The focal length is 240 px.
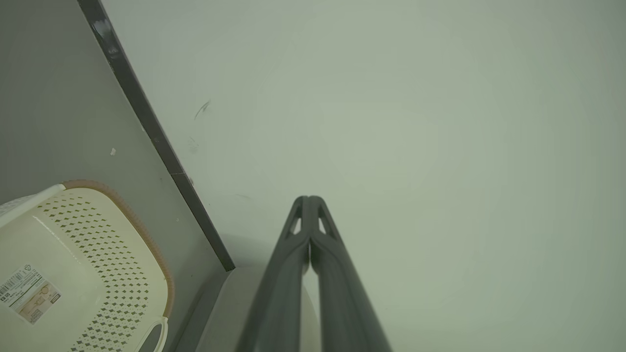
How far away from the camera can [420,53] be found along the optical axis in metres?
0.410

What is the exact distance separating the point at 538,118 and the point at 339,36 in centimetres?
40.2

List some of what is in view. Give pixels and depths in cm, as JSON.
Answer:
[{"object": "basket", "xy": [87, 254], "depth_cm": 39.6}]

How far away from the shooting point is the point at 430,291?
70.4cm

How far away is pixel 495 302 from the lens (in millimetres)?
651

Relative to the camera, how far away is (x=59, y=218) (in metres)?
0.353

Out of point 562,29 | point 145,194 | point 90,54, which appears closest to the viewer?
point 562,29

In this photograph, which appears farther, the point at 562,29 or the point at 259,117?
the point at 259,117

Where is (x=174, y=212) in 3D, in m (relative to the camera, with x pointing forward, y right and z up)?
(0.673, -0.399, -0.121)

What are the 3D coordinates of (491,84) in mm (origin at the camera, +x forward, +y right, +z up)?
(414, 315, 153)

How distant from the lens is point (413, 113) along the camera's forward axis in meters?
0.465

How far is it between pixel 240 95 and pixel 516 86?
535 millimetres

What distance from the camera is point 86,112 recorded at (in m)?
0.446

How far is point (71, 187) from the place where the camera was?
1.012ft

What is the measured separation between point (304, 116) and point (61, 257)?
0.506 metres

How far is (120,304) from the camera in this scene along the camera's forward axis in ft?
1.311

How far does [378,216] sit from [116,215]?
0.527 meters

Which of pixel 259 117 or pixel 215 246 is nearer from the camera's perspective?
pixel 259 117
